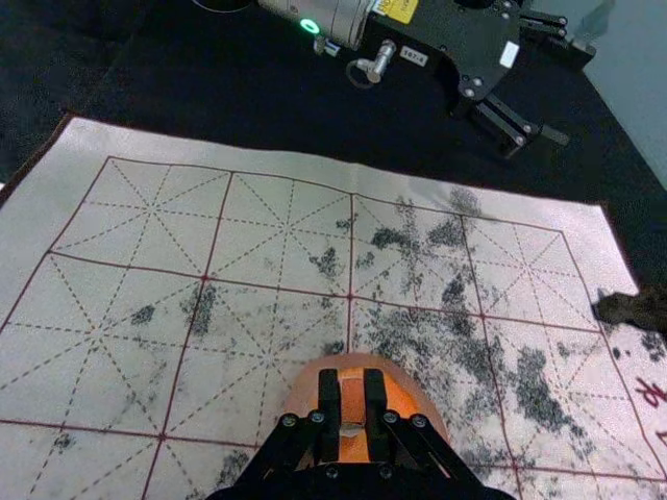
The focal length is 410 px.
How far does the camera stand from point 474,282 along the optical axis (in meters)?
0.313

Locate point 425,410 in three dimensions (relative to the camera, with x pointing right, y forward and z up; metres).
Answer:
(0.053, 0.230, -0.091)

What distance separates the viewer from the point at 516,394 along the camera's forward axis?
0.864ft

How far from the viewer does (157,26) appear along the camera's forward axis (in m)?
0.452

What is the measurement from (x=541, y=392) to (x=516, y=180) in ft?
0.697

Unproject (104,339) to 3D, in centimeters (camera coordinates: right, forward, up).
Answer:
(-13.1, 23.6, -5.1)

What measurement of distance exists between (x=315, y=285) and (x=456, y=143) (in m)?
0.234

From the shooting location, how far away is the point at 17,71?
0.609m

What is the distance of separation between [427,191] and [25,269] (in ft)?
1.000

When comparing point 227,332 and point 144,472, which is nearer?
point 144,472

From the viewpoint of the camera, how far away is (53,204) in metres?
0.286

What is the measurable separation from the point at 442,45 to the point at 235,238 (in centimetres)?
18.7

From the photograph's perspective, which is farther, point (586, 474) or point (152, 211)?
point (152, 211)

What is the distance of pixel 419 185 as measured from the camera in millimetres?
367

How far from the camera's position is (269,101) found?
0.399m

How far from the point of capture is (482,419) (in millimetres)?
249

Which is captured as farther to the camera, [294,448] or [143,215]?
[143,215]

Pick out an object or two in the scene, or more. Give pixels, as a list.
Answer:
- small orange-ended block (351, 400)
